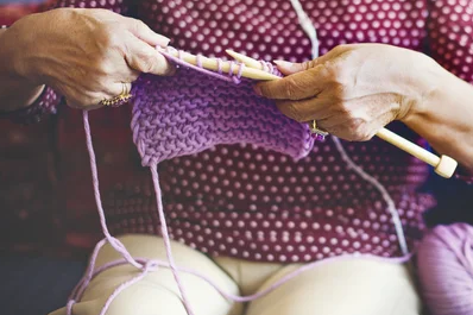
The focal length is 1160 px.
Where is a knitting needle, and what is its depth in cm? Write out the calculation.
Position in the image: (383, 133)
Edges: (226, 50), (454, 171)
Size in pixels = √((454 − 226)² + (171 − 50)²) = 258 px
Actual size ≈ 23.2 cm
Distance = focal length × actual size ÷ size in pixels = 1160 × 23.2 ÷ 258 = 104.3 cm
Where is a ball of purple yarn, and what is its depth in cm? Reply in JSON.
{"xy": [472, 278], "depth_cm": 116.5}
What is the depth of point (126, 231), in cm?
115.5
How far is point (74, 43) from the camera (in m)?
0.988
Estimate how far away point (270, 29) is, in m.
1.115
